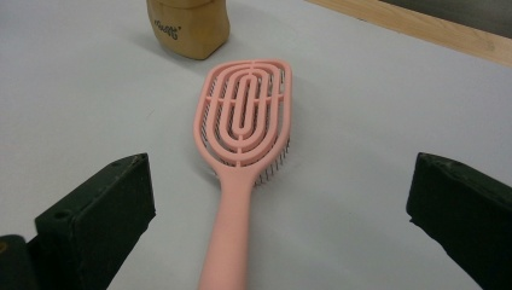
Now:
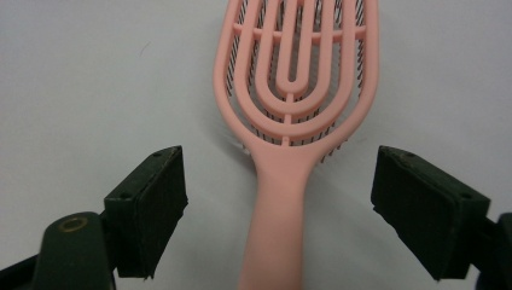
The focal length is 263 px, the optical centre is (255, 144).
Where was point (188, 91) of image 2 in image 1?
[179, 140]
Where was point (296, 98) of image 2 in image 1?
[244, 138]
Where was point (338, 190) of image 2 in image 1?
[281, 200]
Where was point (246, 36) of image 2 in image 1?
[214, 103]
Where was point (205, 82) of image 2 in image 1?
[191, 134]
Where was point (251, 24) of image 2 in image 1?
[217, 96]
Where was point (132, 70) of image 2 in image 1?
[141, 128]
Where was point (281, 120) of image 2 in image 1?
[236, 151]
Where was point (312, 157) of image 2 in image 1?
[254, 172]
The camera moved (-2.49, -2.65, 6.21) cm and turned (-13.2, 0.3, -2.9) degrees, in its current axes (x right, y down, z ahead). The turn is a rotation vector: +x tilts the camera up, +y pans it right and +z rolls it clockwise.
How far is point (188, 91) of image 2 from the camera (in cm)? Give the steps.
Same point in image 1: (179, 140)
Lens distortion: small
Corrected for the turn = (179, 140) rotated by (13.2, -0.3, 2.9) degrees = (177, 74)
Parallax in y = 74 - 91 = -17 px
Pixels from centre = 74 - 144 = -70 px
Depth = (focal length · move down - pixels from centre · move ahead) / parallax = (263 · (-2.65) - (-70) · 6.21) / (-17) = (-696.95 - (-434.7)) / (-17) = -262.25 / (-17) = 15.4 cm
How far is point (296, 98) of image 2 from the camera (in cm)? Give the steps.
Same point in image 1: (244, 138)
Lens distortion: small
Corrected for the turn = (244, 138) rotated by (13.2, -0.3, 2.9) degrees = (244, 75)
Parallax in x = 244 - 296 = -52 px
Pixels from centre = 244 - 255 = -11 px
Depth = (focal length · move right - pixels from centre · move ahead) / parallax = (263 · (-2.49) - (-11) · 6.21) / (-52) = (-654.87 - (-68.31)) / (-52) = -586.56 / (-52) = 11.3 cm
